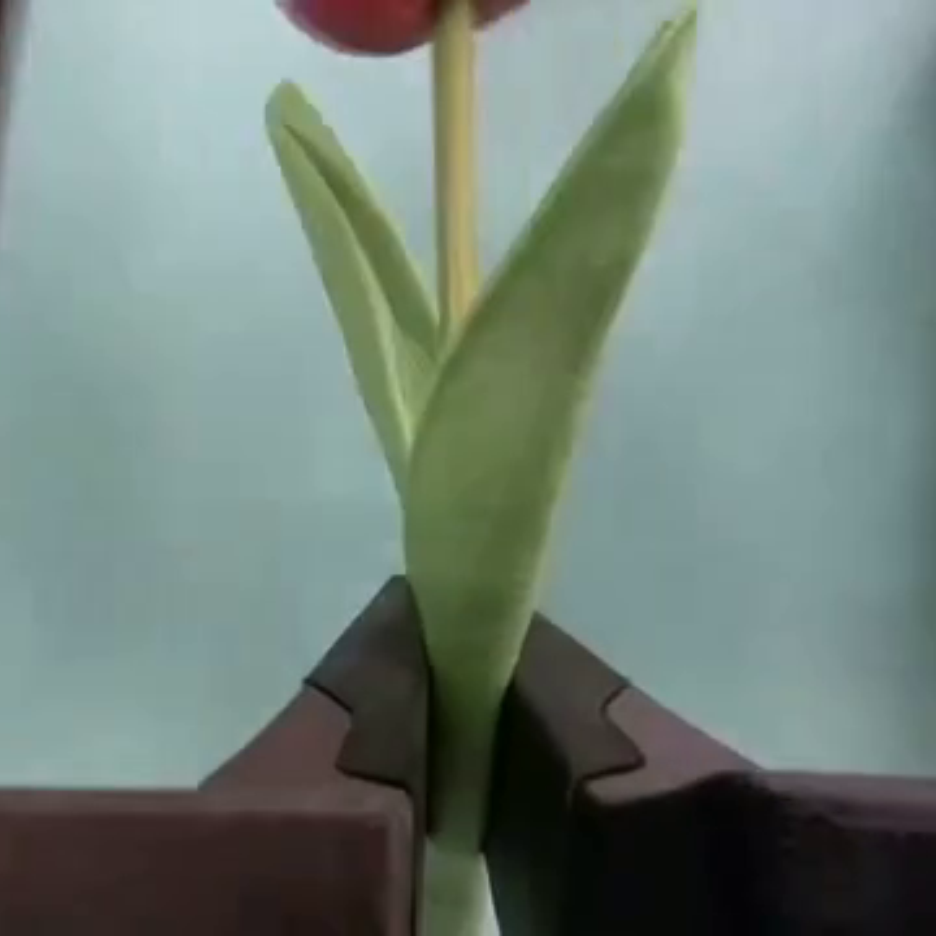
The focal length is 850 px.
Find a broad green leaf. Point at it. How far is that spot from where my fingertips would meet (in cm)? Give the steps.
Where the fingertips would meet: at (447, 622), depth ≈ 11.0 cm
Broad green leaf: at (516, 375), depth ≈ 7.7 cm
Forward = object depth − fingertip depth = 7.7 − 11.0 = -3.3 cm
Right of the fingertips ≈ 0.3 cm
Down from the fingertips ≈ -2.8 cm
Distance = √(forward² + right² + down²) = √((-3.3)² + 0.3² + (-2.8)²) = 4.3 cm
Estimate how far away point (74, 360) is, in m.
0.136
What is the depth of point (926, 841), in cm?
3.4
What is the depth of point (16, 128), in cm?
13.6
